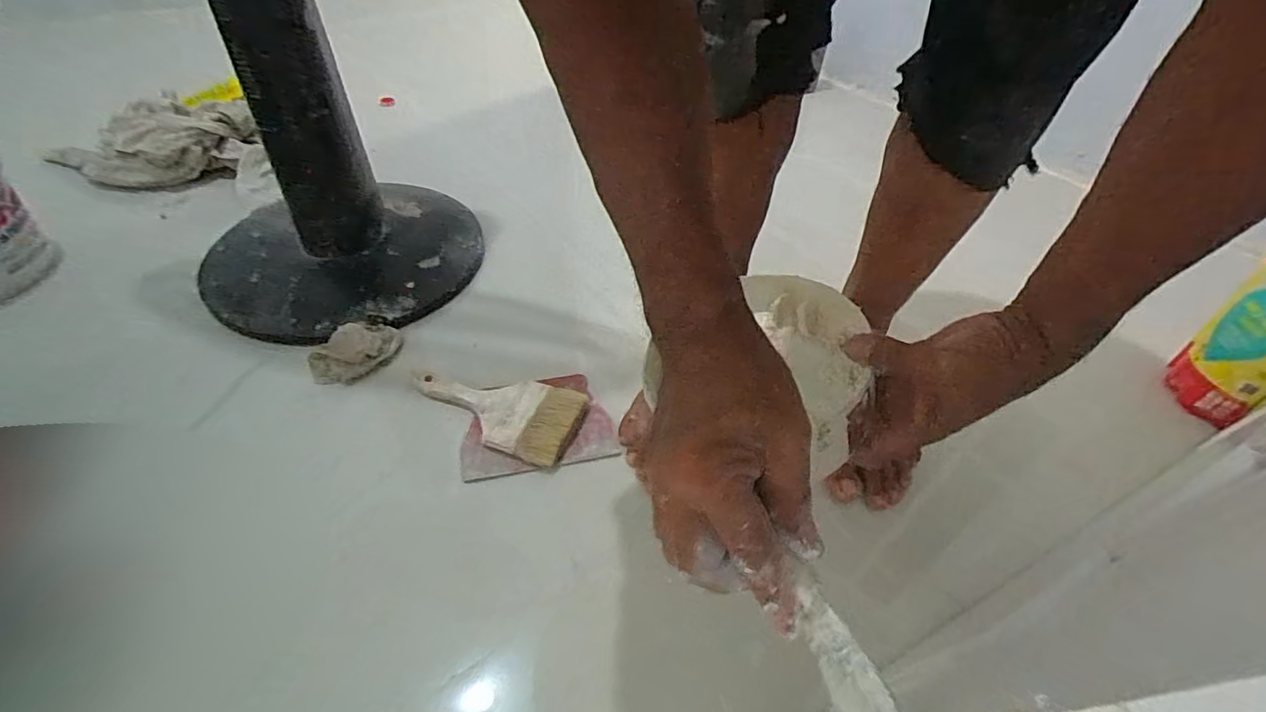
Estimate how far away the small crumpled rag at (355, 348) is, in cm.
70.0
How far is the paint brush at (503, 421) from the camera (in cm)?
66.0
